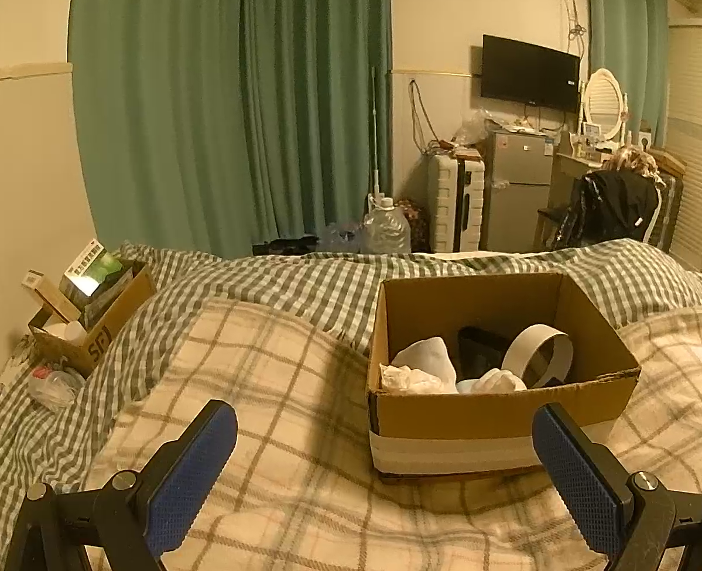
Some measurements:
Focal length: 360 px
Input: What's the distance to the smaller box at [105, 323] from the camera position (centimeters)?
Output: 43.8 centimeters
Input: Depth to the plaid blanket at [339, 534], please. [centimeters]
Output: 19.5 centimeters
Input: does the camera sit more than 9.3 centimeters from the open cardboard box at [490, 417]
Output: yes
